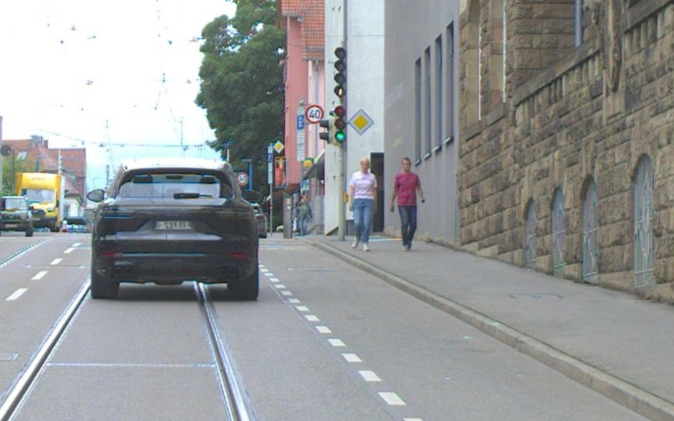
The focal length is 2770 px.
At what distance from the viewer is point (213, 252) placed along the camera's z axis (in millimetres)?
31354

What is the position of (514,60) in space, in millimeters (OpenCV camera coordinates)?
(2936, -2483, 46027)

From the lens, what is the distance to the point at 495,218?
48.7m

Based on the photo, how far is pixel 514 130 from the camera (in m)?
45.8

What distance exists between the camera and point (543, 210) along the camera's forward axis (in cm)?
4216

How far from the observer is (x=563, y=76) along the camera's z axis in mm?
40029

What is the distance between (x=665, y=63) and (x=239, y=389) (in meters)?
13.3

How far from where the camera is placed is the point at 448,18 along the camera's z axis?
2272 inches

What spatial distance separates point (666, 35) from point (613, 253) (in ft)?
16.5

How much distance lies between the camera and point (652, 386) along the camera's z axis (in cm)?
1934

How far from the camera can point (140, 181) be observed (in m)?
31.5

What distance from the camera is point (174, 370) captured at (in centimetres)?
2096

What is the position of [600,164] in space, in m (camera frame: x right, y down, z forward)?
(3.45, -0.59, 36.40)

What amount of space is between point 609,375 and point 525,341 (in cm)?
498

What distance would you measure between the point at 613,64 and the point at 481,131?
15249mm

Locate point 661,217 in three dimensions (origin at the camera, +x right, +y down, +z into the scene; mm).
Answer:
(3751, 75, 32265)

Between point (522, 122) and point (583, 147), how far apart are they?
6635 mm
